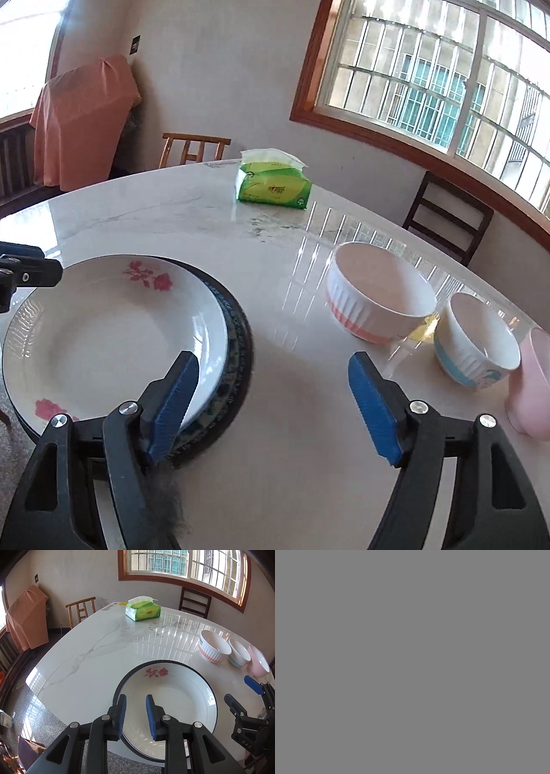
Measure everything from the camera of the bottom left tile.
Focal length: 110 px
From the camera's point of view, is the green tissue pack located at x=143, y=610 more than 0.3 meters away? yes
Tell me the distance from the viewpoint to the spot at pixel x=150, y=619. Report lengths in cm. 42.3 centimeters
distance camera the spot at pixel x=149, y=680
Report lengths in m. 0.193 meters
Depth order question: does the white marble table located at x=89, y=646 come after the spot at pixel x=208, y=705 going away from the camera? yes
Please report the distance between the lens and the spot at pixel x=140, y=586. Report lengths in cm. 87.8 centimeters
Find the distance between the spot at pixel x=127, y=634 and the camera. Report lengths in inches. 13.4 inches
